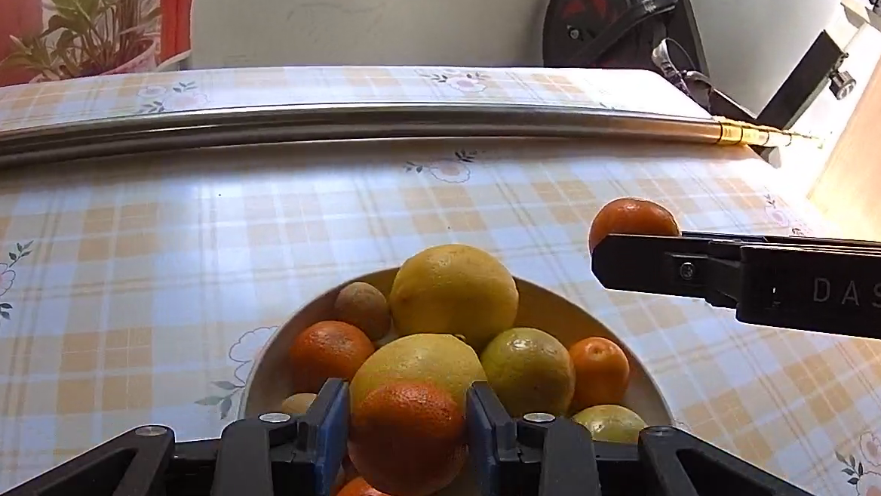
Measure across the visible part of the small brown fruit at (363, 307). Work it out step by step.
Physical size ≈ 3.0 cm
Endpoints: (337, 292), (391, 324)
Apparent size = sqrt((391 - 337)^2 + (324 - 292)^2) = 63 px
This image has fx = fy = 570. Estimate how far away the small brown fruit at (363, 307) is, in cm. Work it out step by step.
Distance from the camera = focal length * physical size / apparent size = 570 * 3.0 / 63 = 27.1 cm
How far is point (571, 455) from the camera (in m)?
0.088
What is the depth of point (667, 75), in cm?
88.3
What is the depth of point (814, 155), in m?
0.605
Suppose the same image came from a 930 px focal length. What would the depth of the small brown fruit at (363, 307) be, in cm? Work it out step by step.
Distance from the camera = focal length * physical size / apparent size = 930 * 3.0 / 63 = 44.3 cm
